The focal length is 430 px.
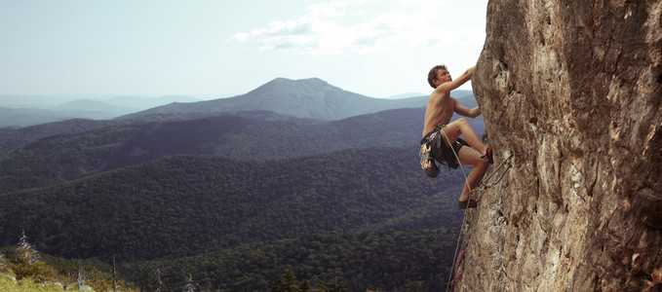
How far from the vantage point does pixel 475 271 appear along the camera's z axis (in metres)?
6.65

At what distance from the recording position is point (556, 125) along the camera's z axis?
4164mm

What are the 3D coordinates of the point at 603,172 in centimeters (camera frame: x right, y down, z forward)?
(216, 21, 336)

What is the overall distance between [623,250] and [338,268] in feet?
187

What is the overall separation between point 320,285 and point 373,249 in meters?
27.5

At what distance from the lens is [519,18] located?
4.52 m

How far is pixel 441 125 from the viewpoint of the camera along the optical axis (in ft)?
21.6

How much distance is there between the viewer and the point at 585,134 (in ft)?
11.9

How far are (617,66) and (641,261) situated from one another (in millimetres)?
1443

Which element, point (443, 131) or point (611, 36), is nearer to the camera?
point (611, 36)

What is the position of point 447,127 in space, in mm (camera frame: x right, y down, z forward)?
(1739, -285, 6371)

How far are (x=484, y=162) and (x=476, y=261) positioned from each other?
159 cm

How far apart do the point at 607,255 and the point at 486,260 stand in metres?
3.02

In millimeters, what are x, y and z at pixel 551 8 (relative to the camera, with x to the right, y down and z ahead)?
(1997, -1251, 3854)

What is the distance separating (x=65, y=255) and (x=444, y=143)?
289 ft

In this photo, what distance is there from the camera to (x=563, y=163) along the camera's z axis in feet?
13.6

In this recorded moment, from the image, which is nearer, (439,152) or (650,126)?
(650,126)

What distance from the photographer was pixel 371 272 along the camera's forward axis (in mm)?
56781

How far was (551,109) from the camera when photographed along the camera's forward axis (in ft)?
13.8

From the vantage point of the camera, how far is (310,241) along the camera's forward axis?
218 ft

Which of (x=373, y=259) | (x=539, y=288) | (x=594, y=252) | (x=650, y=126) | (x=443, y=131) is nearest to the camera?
(x=650, y=126)

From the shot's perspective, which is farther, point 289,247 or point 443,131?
point 289,247

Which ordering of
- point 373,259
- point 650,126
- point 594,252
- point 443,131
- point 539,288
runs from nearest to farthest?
point 650,126, point 594,252, point 539,288, point 443,131, point 373,259
